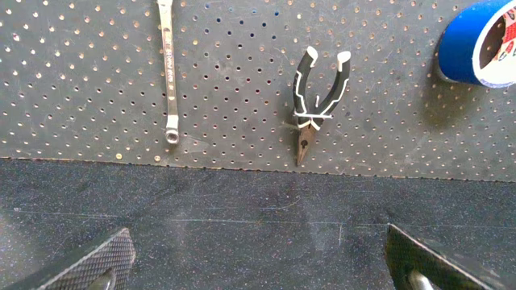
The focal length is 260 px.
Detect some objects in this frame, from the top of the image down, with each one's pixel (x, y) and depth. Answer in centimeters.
- blue tape roll: [459, 47], 29.0 cm
- black and white pliers: [310, 121], 31.6 cm
- silver wrench: [172, 132], 33.7 cm

